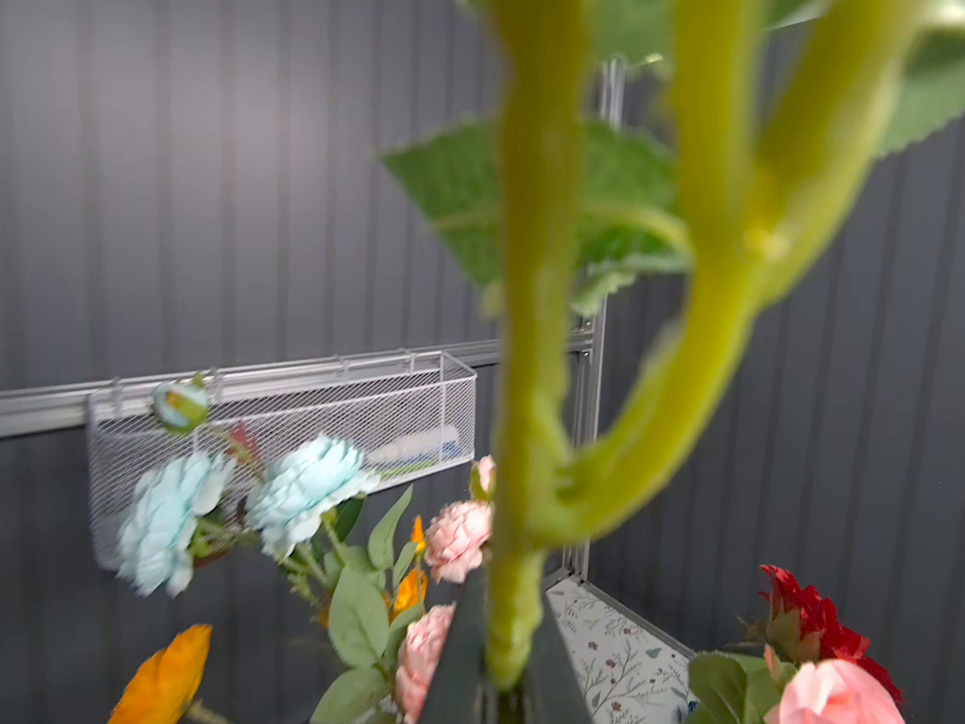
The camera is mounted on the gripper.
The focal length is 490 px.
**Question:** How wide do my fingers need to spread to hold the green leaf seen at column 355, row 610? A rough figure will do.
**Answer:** 4 centimetres.

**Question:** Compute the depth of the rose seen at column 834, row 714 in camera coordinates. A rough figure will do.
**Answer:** 20 centimetres.

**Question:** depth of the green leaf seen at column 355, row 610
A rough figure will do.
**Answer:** 30 centimetres.

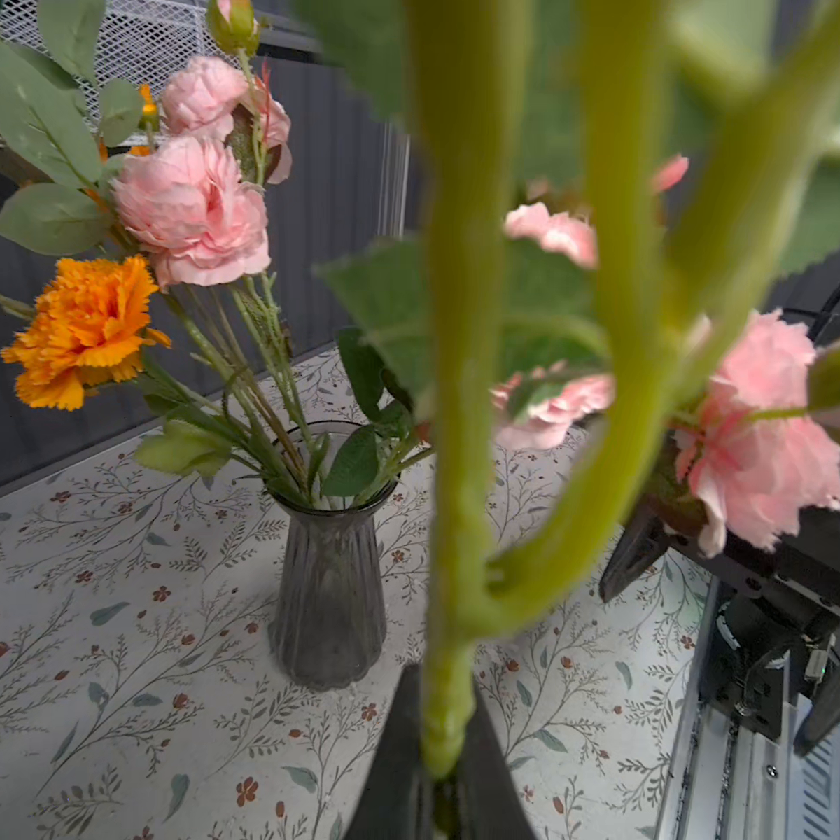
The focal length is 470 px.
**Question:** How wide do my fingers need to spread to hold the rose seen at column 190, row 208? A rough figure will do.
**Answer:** 6 centimetres.

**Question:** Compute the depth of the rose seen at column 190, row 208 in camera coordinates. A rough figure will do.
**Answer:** 22 centimetres.

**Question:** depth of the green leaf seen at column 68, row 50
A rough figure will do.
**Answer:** 22 centimetres.

